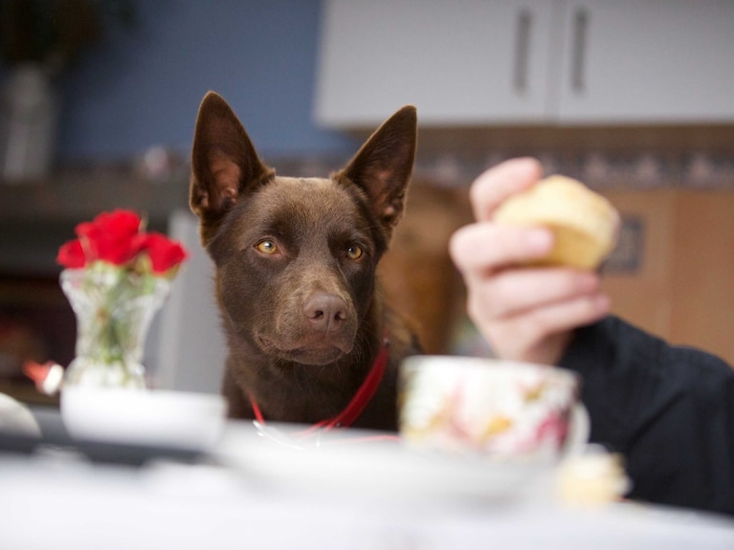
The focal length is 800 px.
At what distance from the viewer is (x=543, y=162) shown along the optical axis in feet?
9.59

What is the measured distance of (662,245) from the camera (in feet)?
8.58

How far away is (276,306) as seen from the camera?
66 centimetres

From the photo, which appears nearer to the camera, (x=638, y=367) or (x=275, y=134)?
(x=638, y=367)

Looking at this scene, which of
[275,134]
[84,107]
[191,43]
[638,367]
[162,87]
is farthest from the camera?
[84,107]

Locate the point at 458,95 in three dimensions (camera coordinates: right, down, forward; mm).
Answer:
(303, -593, 2632)

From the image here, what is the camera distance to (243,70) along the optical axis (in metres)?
1.52

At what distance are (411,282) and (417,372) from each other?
729mm

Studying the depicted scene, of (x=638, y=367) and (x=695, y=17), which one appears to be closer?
(x=638, y=367)

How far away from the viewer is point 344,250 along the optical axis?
0.66 meters

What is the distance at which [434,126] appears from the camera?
8.86ft

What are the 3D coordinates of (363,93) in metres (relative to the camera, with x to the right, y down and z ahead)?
(-0.01, -0.61, 2.68)

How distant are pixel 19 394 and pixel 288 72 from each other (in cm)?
192

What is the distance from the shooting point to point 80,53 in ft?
10.4

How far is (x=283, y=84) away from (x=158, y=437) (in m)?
2.27

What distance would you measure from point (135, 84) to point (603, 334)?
2351 mm

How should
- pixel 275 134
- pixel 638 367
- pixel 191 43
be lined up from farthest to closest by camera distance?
1. pixel 275 134
2. pixel 191 43
3. pixel 638 367

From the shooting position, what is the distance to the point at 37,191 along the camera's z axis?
2.77 meters

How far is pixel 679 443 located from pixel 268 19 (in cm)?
143

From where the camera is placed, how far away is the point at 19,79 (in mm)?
3091

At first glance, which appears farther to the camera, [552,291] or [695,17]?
[695,17]

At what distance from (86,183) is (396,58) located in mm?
1154

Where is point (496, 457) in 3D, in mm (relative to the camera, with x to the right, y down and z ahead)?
(66, 93, 407)
